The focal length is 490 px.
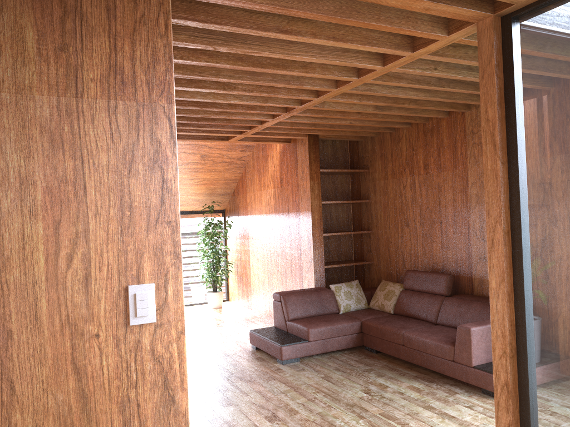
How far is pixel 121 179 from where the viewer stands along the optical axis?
156 cm

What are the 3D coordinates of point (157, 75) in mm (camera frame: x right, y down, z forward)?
(-444, -460, 1614)

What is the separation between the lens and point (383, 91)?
383 centimetres

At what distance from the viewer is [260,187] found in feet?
23.0

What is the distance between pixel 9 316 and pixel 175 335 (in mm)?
485

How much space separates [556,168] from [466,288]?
109 inches

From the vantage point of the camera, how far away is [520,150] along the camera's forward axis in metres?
2.36

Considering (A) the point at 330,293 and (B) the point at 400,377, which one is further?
(A) the point at 330,293

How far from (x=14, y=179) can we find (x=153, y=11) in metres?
0.69

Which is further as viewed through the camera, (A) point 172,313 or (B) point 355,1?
(B) point 355,1

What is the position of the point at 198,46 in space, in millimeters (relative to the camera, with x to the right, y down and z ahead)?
(-503, -901, 2622)

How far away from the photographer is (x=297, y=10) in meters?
2.22

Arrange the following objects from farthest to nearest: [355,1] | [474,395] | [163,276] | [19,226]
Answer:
[474,395]
[355,1]
[163,276]
[19,226]

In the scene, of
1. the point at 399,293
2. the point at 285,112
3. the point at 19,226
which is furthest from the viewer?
the point at 399,293

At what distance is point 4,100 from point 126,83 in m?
0.35

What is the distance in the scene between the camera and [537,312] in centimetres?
232

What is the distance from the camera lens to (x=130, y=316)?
1.55 meters

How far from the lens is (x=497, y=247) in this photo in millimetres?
2407

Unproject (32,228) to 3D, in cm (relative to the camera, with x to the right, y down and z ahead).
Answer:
(-76, 4, 144)

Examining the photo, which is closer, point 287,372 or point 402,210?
point 287,372

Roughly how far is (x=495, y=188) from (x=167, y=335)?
1689mm

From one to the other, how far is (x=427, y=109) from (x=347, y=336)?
235 centimetres

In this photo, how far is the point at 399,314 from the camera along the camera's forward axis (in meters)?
5.09
